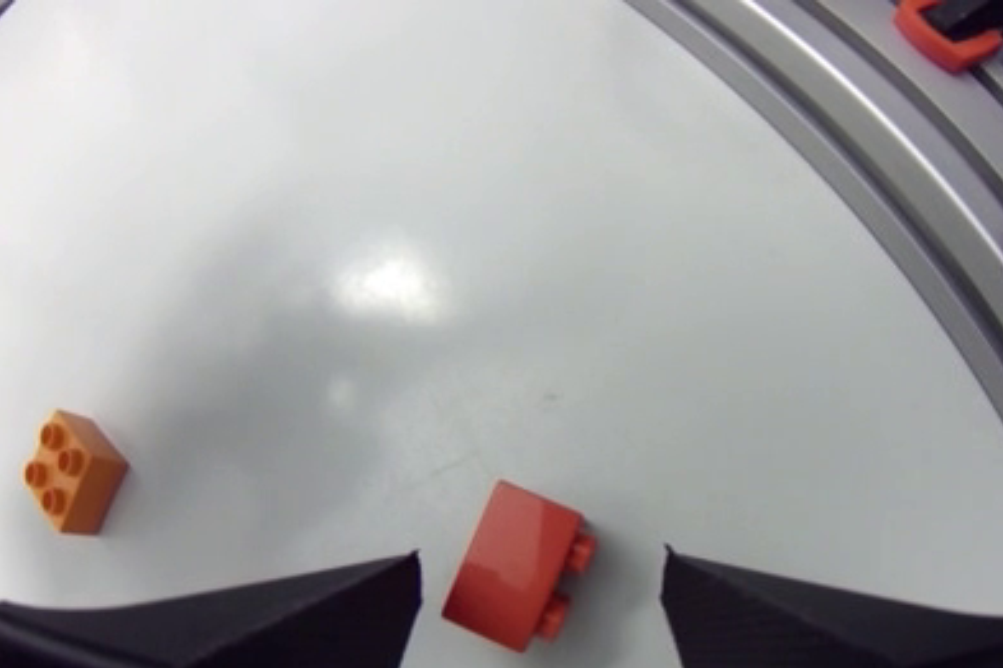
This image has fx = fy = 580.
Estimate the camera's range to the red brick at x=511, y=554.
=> 115 millimetres
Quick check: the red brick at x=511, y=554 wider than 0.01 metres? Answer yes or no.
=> yes
